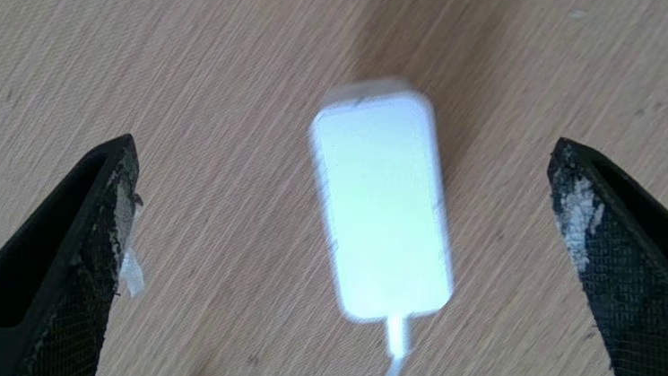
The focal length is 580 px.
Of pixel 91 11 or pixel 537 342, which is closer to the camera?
pixel 537 342

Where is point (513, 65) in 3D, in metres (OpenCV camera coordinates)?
(0.058, -0.040, 0.194)

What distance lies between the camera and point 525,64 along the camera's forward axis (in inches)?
7.63

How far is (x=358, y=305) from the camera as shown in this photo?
5.75 inches

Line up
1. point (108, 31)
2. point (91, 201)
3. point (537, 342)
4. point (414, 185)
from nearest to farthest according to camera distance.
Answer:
point (91, 201) → point (414, 185) → point (537, 342) → point (108, 31)

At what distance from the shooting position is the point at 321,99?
0.652 feet

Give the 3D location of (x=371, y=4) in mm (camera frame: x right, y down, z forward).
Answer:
(12, -63, 199)

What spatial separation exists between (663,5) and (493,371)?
0.423ft

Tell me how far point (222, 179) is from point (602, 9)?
0.450ft

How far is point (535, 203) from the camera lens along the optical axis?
0.188m

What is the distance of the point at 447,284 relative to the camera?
0.145 m

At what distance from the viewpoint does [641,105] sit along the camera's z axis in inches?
7.47

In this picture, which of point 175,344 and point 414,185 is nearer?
point 414,185

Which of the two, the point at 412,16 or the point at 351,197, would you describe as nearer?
the point at 351,197

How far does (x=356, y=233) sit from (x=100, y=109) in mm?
118

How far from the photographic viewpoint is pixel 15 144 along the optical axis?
0.206 meters

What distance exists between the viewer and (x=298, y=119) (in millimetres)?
199

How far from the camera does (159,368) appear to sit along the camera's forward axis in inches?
7.51

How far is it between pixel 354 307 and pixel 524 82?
98 millimetres

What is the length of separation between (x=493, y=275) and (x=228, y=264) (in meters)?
0.086

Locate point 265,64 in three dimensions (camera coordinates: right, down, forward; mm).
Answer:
(-24, -43, 202)

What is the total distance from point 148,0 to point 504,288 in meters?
0.158

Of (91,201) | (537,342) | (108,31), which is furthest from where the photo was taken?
(108,31)
